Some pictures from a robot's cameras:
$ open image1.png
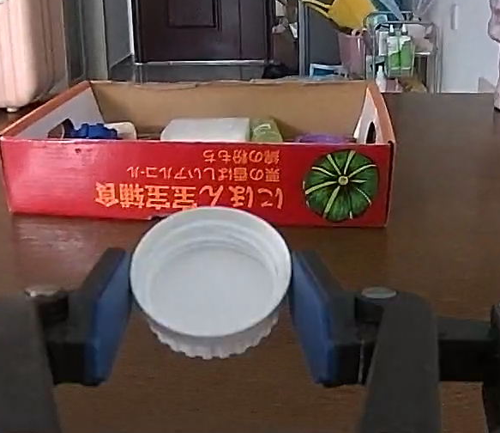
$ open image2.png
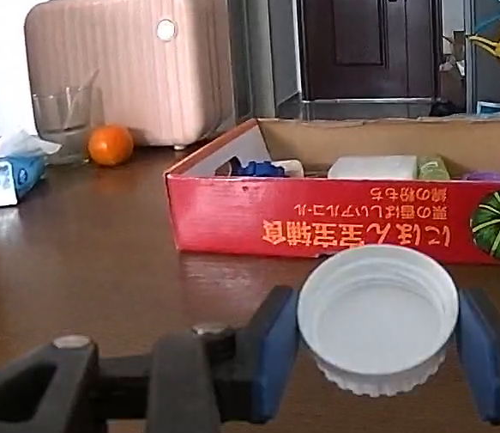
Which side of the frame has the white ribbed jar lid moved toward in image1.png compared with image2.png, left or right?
left
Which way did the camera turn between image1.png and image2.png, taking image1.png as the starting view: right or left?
left
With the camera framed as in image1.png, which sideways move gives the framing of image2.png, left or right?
left
